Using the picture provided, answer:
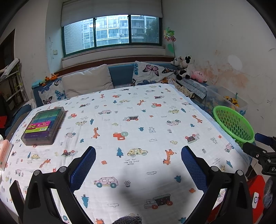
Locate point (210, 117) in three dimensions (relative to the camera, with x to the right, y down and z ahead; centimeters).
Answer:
(30.4, 0.1, 36.8)

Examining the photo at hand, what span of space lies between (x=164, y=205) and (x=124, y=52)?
2.09 m

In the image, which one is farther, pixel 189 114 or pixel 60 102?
pixel 60 102

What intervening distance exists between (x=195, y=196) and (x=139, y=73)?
1.28 meters

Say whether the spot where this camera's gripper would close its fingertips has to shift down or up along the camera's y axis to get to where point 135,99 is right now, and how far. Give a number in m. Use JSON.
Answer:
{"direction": "up", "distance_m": 0.117}

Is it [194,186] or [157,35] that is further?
[157,35]

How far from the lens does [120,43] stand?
1710 mm

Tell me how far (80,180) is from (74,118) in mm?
403

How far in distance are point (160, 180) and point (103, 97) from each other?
473 millimetres

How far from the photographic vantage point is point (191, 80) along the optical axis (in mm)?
1178

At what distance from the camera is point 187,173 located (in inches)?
8.10

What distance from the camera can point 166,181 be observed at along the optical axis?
19.6 cm

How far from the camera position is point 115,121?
37.3 centimetres

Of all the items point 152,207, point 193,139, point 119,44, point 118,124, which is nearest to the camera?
point 152,207

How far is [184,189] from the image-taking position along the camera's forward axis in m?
0.17

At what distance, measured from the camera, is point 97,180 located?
0.652ft

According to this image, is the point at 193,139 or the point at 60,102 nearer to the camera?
the point at 193,139

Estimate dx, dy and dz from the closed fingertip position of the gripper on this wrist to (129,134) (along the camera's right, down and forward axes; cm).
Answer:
(-2.5, 1.8, 18.8)

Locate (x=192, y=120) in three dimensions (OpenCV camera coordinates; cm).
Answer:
(20.5, 1.3, 36.3)

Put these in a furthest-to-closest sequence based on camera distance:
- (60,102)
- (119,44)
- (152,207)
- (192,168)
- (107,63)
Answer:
(119,44) → (107,63) → (60,102) → (152,207) → (192,168)

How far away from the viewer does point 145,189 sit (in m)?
0.18

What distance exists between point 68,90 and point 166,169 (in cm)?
125.9

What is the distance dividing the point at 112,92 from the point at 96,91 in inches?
24.58

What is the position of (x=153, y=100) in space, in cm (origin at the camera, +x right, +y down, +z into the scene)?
(7.1, -8.0, 49.4)

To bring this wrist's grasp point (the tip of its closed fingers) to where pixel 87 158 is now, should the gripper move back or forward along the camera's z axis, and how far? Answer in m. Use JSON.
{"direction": "back", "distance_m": 0.044}

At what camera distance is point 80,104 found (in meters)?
0.49

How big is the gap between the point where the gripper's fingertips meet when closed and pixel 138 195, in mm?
133
